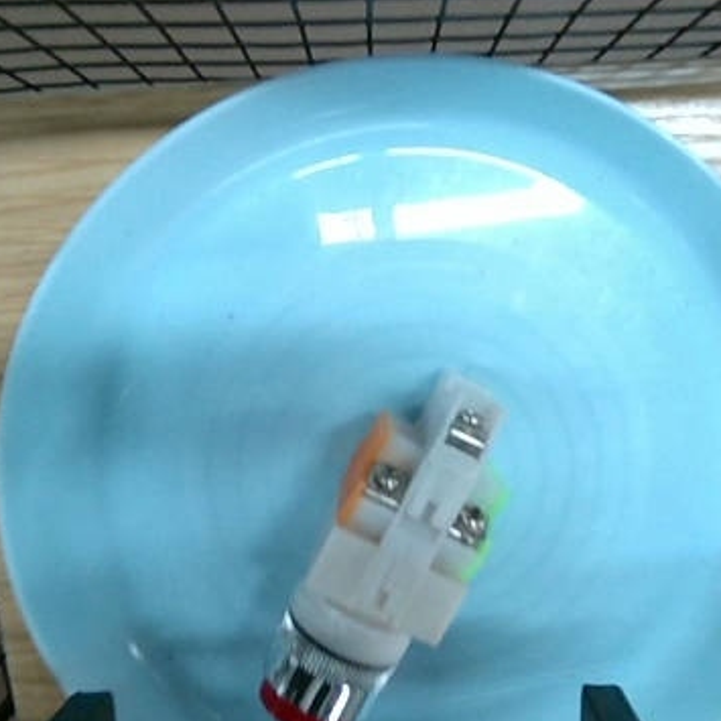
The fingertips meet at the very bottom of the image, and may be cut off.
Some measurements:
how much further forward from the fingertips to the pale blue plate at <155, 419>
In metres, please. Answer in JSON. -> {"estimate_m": 0.02}
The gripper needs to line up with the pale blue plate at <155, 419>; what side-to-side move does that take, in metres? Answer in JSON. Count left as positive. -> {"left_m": 0.05}
